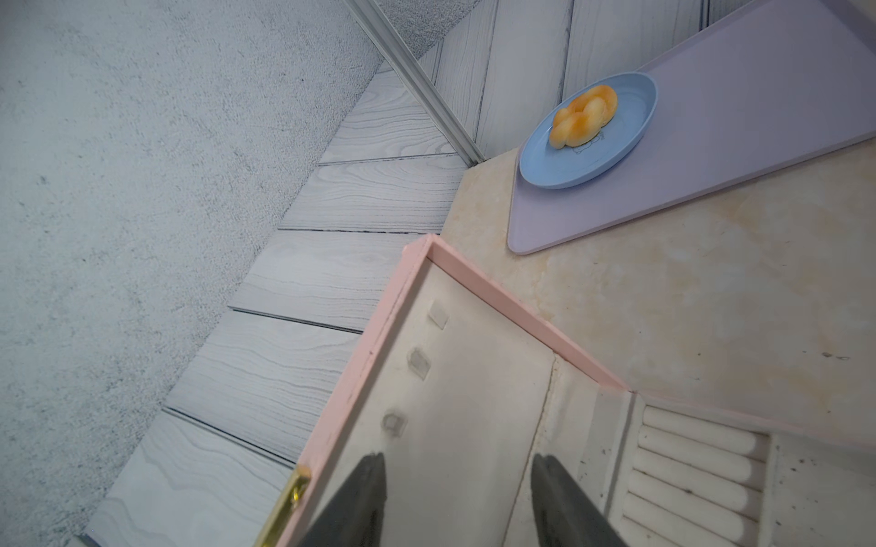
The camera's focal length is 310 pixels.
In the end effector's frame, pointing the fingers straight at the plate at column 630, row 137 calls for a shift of 235 millimeters right and 72 millimeters up.
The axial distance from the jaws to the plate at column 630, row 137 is 368 millimeters.
